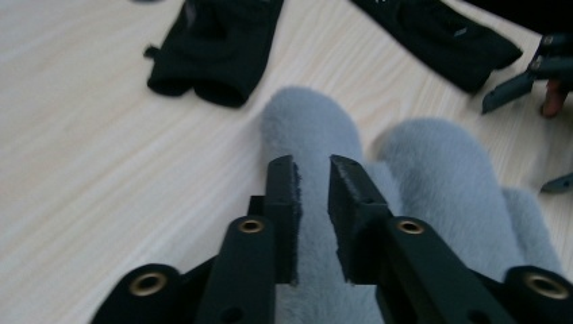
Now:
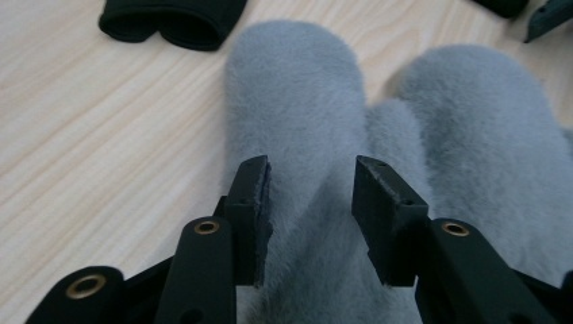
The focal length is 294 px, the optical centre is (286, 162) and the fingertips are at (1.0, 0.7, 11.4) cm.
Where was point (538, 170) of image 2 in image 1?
[480, 220]
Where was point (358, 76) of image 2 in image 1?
[352, 133]
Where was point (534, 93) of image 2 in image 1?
[482, 161]
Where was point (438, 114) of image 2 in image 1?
[411, 173]
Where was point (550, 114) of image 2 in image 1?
[493, 177]
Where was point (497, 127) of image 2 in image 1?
[453, 187]
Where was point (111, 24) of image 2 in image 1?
[157, 84]
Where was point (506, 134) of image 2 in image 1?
[458, 192]
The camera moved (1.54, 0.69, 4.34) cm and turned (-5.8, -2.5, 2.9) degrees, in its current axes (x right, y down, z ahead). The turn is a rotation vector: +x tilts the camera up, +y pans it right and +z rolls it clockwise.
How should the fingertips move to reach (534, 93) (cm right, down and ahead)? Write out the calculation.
Same point in image 1: (482, 161)
Lens distortion: small
Corrected for the turn = (482, 161) rotated by (5.8, 2.5, -2.9) degrees = (502, 120)
Shift in x = 502 - 534 = -32 px
Pixels from centre = 502 - 286 = 216 px
Depth = (focal length * move right - pixels from centre * move ahead) / shift = (294 * 1.54 - 216 * 4.34) / (-32) = (452.76 - 937.44) / (-32) = -484.68 / (-32) = 15.1 cm
Right of the camera: about 12.9 cm
Down from the camera: about -3.6 cm
Offset = (right, down, depth) - fingertips = (12.9, -3.6, 15.1) - (1.0, 0.7, 11.4) = (11.9, -4.3, 3.7) cm
Between the fingers? no
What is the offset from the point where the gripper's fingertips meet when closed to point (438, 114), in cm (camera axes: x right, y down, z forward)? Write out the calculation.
Same point in image 1: (411, 173)
Lens distortion: small
Corrected for the turn = (411, 173) rotated by (5.8, 2.5, -2.9) degrees = (426, 136)
Shift in y = 136 - 114 = 22 px
Pixels from centre = 136 - 162 = -26 px
Depth = (focal length * move down - pixels from centre * move ahead) / shift = (294 * 0.69 - (-26) * 4.34) / 22 = (202.86 - (-112.84)) / 22 = 315.7 / 22 = 14.3 cm
Right of the camera = (x - centre x) * depth / focal length = (438 - 286) * 14.3 / 294 = 7.4 cm
Down from the camera = (y - centre y) * depth / focal length = (114 - 162) * 14.3 / 294 = -2.3 cm
Offset = (right, down, depth) - fingertips = (7.4, -2.3, 14.3) - (1.0, 0.7, 11.4) = (6.4, -3.0, 2.9) cm
Between the fingers? no
